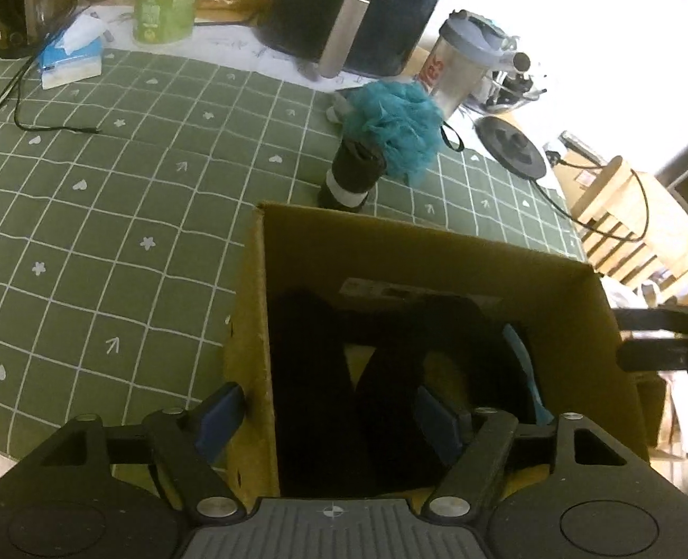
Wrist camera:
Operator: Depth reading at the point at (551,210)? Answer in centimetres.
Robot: 57.0 centimetres.
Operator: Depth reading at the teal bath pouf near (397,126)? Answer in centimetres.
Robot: 38.6 centimetres.
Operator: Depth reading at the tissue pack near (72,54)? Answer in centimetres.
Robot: 33.8 centimetres.
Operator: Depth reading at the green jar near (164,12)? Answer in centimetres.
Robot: 39.1 centimetres.
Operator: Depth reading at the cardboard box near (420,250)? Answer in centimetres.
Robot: 21.6 centimetres.
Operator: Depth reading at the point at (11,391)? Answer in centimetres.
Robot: 20.8 centimetres.
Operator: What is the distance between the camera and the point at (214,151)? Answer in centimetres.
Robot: 38.0 centimetres.
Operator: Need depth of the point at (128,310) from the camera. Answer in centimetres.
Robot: 27.5 centimetres.
